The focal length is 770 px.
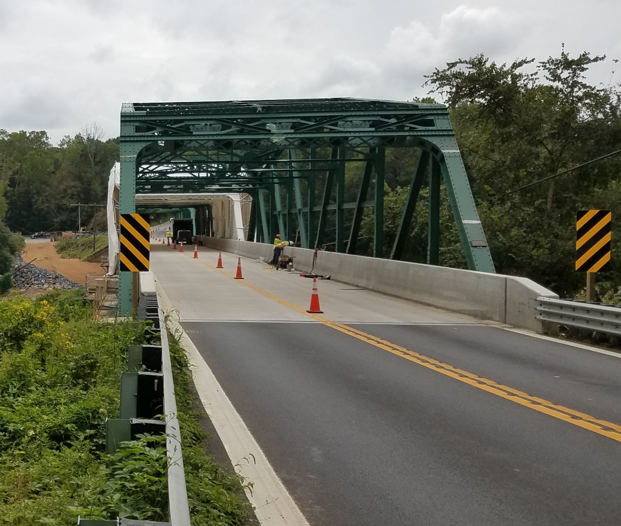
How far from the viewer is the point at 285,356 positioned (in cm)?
1088

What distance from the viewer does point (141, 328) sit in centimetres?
958

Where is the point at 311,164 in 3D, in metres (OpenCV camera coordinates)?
(0.05, -4.88, 38.13)

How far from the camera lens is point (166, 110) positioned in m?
21.0

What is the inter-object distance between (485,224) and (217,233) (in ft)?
145

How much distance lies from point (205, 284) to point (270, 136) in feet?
18.0

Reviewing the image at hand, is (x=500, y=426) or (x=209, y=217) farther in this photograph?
(x=209, y=217)

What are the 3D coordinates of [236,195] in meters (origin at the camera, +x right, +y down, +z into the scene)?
(-5.80, -5.28, 60.44)

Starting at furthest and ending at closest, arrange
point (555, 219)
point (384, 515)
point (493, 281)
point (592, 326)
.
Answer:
point (555, 219)
point (493, 281)
point (592, 326)
point (384, 515)

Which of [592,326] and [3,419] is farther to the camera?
[592,326]

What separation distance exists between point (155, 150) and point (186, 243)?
4996 centimetres

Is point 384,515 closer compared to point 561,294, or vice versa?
point 384,515

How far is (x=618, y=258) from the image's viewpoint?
27170 mm

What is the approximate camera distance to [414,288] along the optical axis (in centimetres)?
1916

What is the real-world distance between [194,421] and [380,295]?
14270mm

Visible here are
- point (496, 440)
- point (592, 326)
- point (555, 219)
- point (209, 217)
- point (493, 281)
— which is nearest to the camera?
point (496, 440)

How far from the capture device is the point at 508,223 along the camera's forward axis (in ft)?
90.6

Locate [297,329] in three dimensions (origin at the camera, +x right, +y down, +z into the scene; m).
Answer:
(-0.23, 1.20, 13.93)

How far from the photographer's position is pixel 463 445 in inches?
248

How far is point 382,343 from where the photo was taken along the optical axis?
12034mm

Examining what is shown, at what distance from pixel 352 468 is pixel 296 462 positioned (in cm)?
46

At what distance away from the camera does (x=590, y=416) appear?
7305mm

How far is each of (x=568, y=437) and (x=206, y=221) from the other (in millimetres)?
74387
